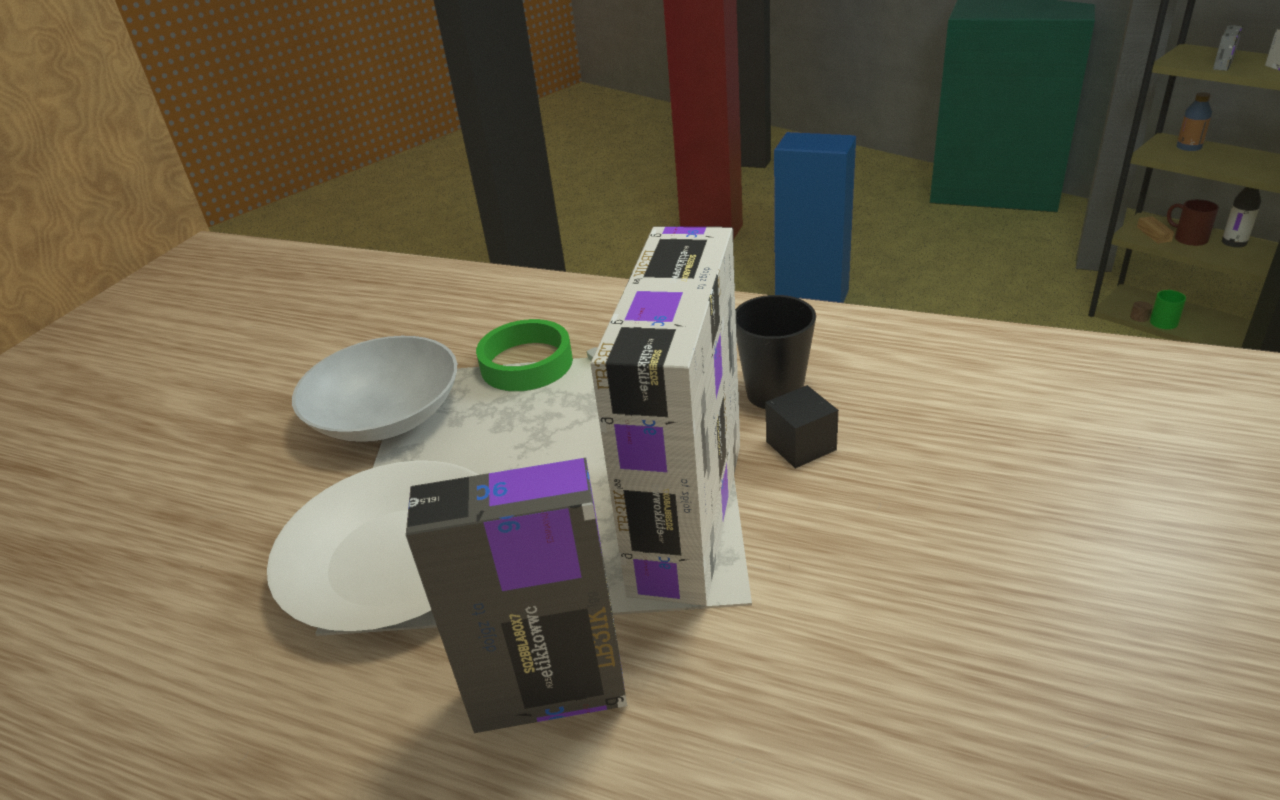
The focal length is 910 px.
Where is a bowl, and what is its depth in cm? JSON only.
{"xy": [376, 388], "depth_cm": 87.5}
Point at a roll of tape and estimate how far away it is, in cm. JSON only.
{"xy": [526, 373], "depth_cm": 84.5}
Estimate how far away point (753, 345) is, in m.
0.757
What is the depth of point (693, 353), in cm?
52.0
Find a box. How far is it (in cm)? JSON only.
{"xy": [671, 412], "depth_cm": 53.0}
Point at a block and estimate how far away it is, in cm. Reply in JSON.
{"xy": [801, 426], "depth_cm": 71.3}
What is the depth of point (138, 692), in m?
0.617
